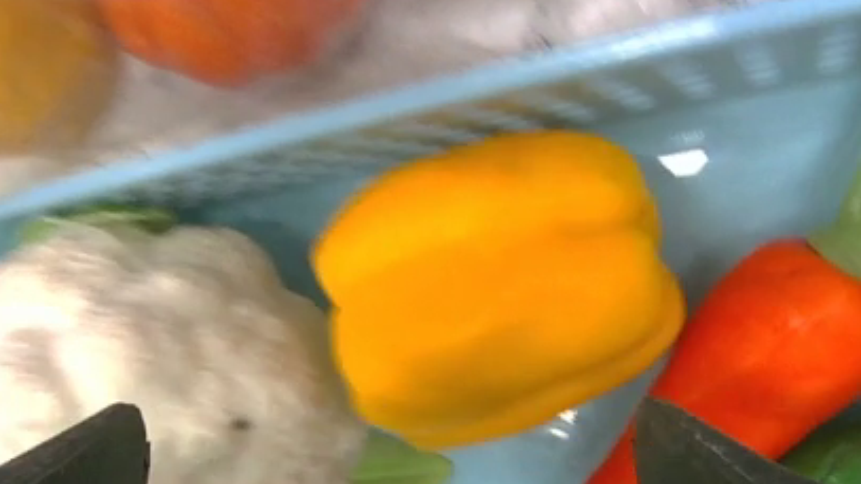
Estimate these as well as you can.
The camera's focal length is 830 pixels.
How far am I from the yellow pepper located at 491,286, measured at the fingertips? Report lengths in inches. -> ~1.9 inches
Am I, at my fingertips, closer than 7 inches to the blue basket located at 587,62? -> Yes
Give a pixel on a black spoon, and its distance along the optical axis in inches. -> I can't spot any black spoon.
